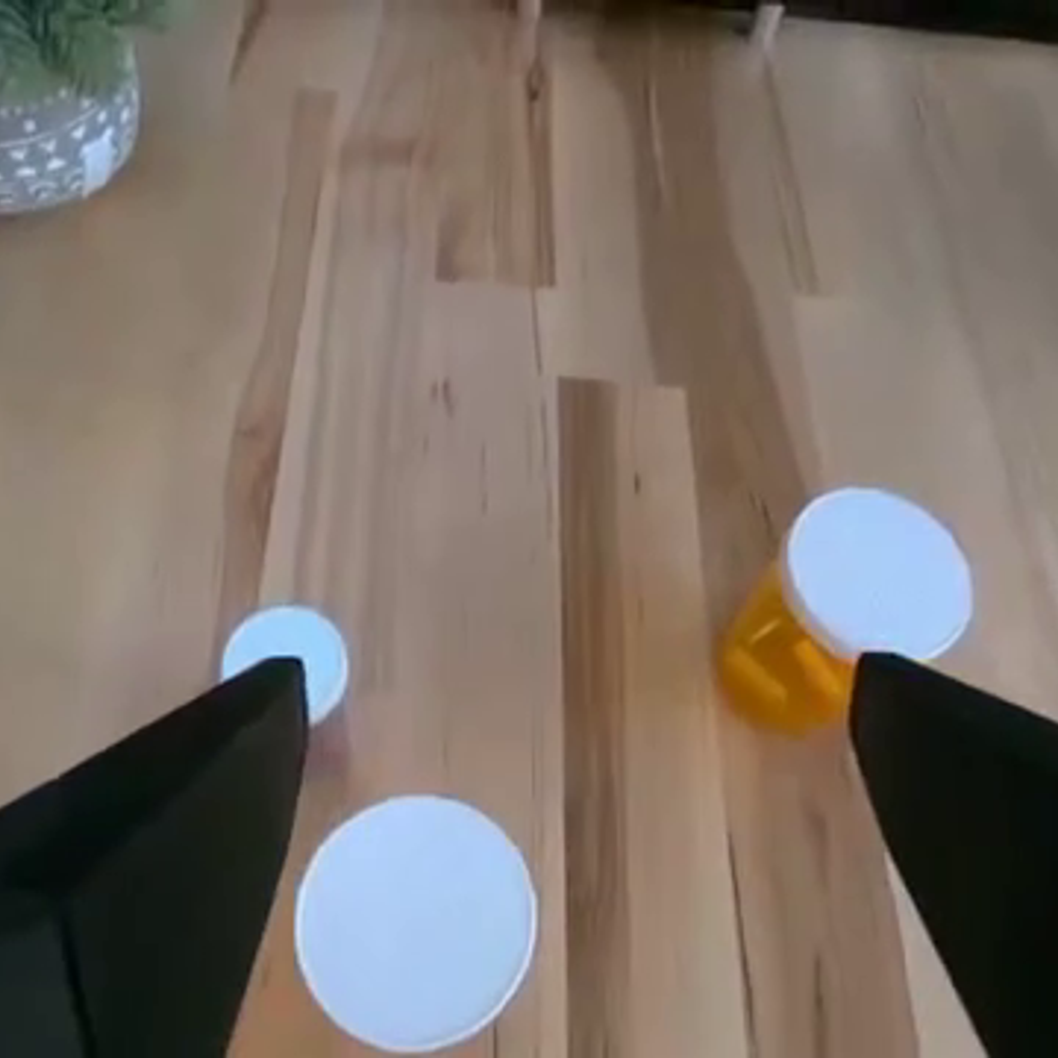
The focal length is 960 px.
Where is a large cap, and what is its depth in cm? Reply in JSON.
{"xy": [418, 918], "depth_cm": 17.7}
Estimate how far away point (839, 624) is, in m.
0.216
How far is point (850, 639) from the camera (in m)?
0.215
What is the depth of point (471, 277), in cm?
34.2
